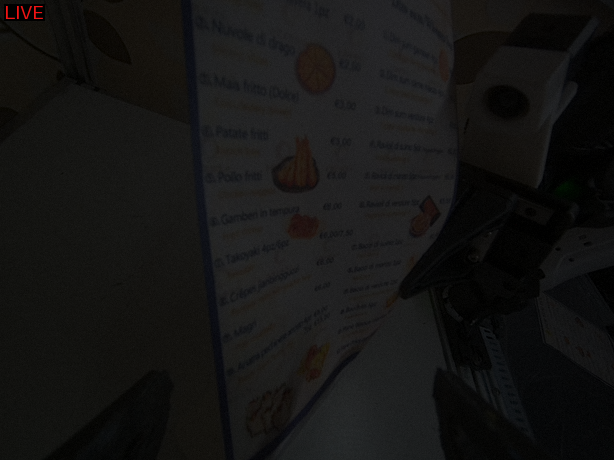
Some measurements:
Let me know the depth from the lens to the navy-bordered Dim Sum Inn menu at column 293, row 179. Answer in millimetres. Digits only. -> 109
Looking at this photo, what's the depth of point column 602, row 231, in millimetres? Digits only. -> 365
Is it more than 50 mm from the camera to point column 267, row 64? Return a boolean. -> True
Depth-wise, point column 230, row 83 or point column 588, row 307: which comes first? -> point column 230, row 83
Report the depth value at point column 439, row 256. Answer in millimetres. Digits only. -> 176
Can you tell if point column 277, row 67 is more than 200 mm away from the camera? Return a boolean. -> False
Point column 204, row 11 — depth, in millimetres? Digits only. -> 71
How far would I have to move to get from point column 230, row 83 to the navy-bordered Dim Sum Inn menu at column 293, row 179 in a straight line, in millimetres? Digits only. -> 40
